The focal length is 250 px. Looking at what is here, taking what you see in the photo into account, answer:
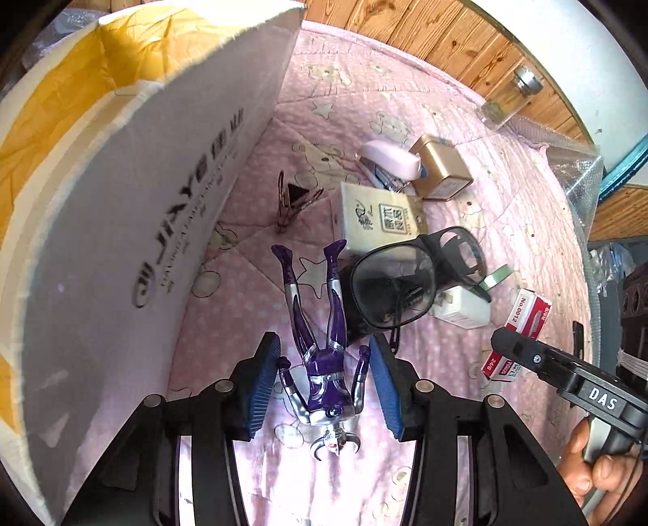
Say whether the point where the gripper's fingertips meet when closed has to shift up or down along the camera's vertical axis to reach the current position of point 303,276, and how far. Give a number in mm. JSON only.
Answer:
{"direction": "up", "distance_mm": 34}

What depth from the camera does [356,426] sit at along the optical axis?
0.490 feet

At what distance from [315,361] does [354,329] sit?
0.048 metres

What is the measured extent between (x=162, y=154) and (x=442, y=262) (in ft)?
0.565

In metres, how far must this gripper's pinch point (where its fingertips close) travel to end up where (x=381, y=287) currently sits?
0.050

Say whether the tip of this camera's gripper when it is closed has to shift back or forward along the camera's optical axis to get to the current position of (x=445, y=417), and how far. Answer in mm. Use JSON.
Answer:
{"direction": "back", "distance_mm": 71}

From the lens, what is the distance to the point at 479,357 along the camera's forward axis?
0.196 m

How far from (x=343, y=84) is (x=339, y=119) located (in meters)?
0.092

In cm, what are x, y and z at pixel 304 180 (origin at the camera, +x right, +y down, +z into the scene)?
(-1.5, -7.7, 19.3)

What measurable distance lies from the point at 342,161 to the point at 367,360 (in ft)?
0.570

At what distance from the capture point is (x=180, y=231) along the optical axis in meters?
0.096

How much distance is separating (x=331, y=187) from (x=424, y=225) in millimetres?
82

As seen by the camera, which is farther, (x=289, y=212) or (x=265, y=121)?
(x=265, y=121)

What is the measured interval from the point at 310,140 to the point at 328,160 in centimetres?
2.8

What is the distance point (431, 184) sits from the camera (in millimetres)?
208

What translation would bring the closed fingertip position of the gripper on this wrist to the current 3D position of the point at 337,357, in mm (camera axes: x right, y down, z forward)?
(7, 5, -17)

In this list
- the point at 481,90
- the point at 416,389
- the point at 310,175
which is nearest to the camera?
the point at 416,389

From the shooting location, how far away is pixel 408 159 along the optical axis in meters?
0.180

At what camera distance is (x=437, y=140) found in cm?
20.1

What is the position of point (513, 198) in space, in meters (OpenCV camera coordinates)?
(0.309, -0.123, 0.306)

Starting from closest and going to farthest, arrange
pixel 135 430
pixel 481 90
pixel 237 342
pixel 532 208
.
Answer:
pixel 135 430 → pixel 237 342 → pixel 532 208 → pixel 481 90

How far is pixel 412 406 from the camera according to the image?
69 mm

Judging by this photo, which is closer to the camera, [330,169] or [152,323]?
[152,323]

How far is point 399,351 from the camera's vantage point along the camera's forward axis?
17.4 cm

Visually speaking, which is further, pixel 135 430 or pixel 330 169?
pixel 330 169

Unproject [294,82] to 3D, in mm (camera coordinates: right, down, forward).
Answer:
(-35, -230, 233)

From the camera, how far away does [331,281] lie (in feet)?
0.429
